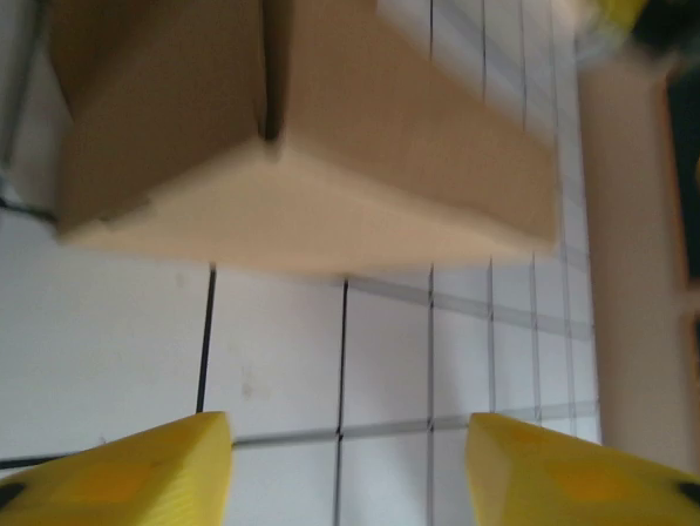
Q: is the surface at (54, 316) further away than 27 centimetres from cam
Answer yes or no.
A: No
